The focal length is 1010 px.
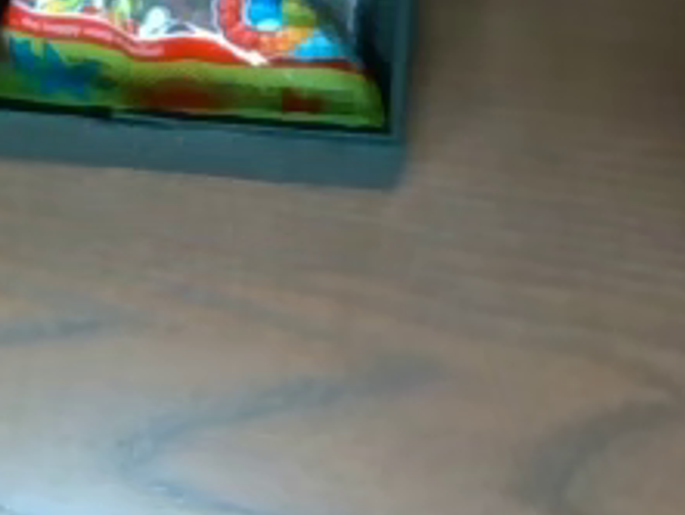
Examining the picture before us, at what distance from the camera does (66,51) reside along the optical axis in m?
0.321

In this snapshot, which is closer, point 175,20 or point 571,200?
point 175,20

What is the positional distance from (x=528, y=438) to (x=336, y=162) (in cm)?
11.4

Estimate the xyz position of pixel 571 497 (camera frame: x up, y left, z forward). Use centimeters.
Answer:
(-8.0, -7.6, 33.9)

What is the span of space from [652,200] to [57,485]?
225 millimetres

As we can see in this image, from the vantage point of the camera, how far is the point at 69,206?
1.136 feet

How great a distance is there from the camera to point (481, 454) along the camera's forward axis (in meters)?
0.340

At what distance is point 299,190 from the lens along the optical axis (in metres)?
0.347

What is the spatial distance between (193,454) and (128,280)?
0.209 feet

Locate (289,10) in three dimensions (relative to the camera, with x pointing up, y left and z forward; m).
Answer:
(0.077, 0.017, 0.316)

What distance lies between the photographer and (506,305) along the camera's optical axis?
34.4 cm

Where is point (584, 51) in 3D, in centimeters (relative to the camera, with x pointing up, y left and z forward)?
(7.0, -8.2, 35.1)

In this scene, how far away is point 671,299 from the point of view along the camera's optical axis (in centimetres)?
34.5

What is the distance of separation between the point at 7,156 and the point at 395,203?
0.135m

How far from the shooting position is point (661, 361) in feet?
1.125

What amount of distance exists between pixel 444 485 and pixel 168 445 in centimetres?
9.4

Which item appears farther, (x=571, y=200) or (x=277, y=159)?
(x=571, y=200)

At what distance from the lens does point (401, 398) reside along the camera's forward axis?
1.120ft

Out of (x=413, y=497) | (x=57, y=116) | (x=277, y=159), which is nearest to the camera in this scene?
(x=57, y=116)

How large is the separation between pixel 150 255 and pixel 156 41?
7.4 cm

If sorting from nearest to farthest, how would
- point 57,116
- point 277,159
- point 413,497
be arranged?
point 57,116, point 277,159, point 413,497

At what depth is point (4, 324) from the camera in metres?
0.343

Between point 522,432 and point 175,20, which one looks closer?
point 175,20
